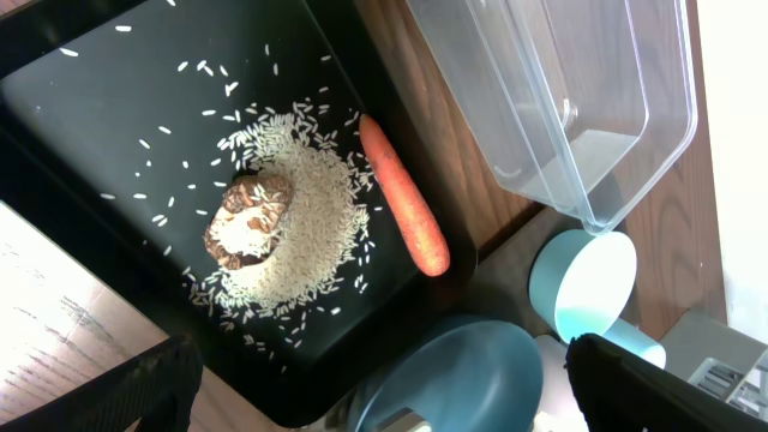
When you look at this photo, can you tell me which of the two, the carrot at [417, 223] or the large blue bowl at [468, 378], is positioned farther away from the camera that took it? Probably the large blue bowl.
